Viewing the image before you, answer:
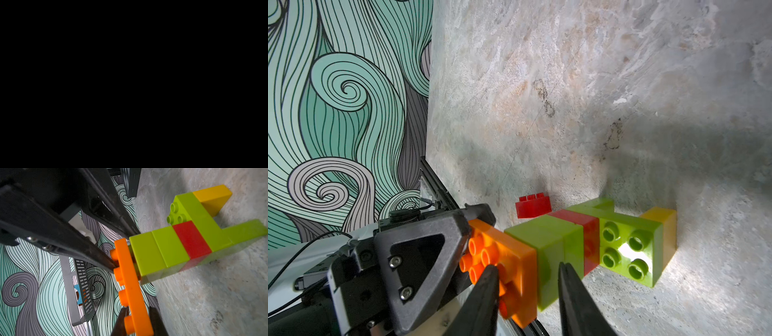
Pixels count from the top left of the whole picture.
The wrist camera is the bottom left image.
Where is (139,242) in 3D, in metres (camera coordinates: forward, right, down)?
(0.085, 0.005, -0.007)

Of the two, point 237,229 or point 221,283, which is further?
point 221,283

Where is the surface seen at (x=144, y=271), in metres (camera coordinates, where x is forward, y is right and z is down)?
(0.075, 0.008, 0.013)

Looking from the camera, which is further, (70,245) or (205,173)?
(205,173)

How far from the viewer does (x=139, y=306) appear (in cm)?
6.2

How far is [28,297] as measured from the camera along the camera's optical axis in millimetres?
577

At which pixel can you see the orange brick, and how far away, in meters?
(132, 286), 0.067 meters

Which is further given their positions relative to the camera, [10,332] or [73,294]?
[10,332]

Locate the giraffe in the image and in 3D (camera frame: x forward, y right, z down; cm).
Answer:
(191, 240), at (8.6, 4.7, -0.9)

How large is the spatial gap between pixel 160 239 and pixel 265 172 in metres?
0.093

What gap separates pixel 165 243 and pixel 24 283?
0.782 metres

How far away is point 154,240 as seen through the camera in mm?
87

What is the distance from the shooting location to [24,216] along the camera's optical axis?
68 millimetres

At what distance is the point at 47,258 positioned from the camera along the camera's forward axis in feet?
1.988

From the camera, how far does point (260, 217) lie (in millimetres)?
88

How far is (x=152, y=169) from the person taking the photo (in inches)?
10.67

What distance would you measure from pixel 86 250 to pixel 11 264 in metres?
0.779

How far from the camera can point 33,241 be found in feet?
0.285

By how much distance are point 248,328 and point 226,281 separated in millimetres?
52
